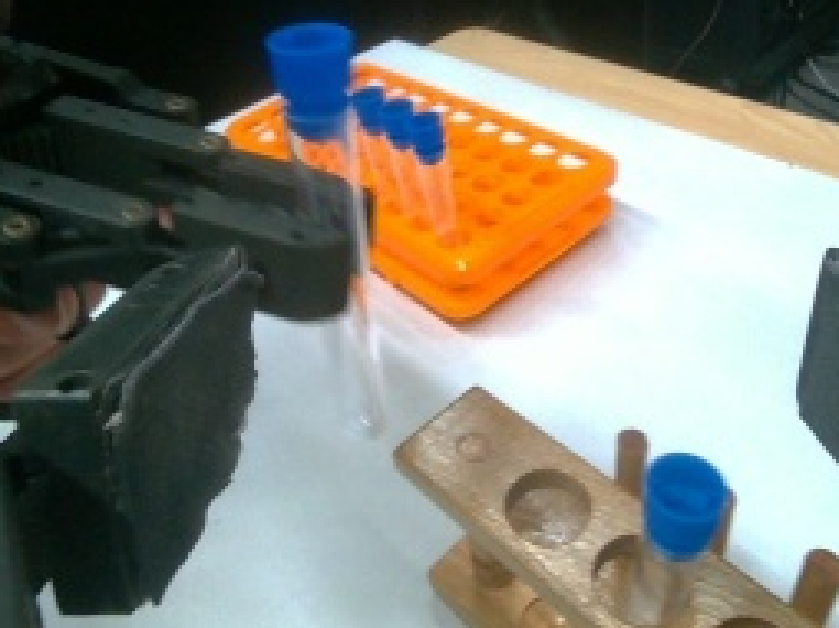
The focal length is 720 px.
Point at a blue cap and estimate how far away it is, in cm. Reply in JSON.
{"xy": [685, 490], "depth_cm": 14.6}
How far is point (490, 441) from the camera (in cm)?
20.8
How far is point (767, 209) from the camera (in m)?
0.412
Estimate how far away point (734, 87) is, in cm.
165.1
